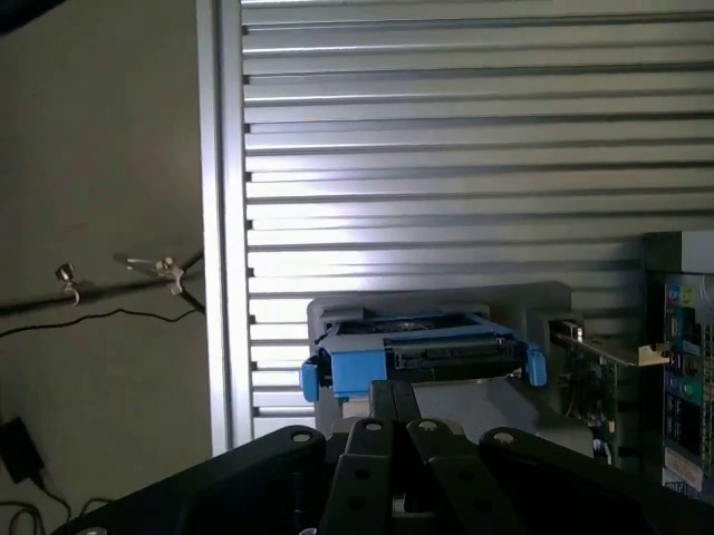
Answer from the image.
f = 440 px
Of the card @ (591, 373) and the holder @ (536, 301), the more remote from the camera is the holder.
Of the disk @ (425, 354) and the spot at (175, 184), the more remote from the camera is the spot at (175, 184).
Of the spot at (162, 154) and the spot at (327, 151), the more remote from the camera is the spot at (162, 154).
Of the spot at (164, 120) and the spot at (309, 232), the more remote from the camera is the spot at (164, 120).
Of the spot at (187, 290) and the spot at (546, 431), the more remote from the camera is the spot at (187, 290).
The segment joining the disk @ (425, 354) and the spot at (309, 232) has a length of 7.3 in.
